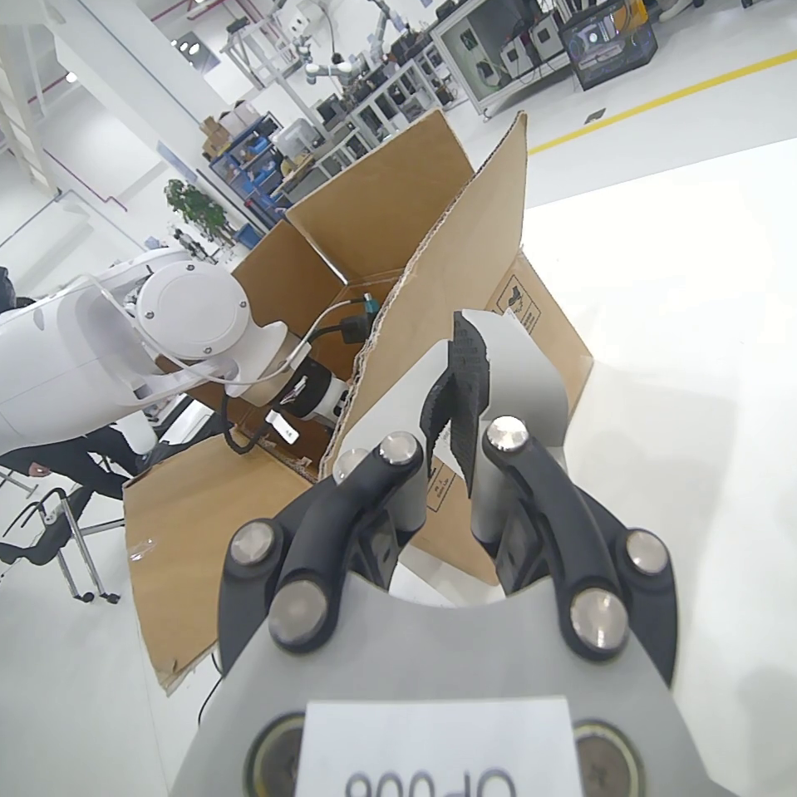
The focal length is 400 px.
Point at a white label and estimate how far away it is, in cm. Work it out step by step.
Location: (496, 746)
Edges: (302, 747), (574, 747)
Size in pixels = 574 − 302 = 272 px
Real size ≈ 3.3 cm
Depth = focal length × real size / size in pixels = 400 × 3.3 / 272 = 4.9 cm
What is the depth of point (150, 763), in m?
1.258
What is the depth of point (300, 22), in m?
5.300
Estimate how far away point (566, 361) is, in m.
0.363
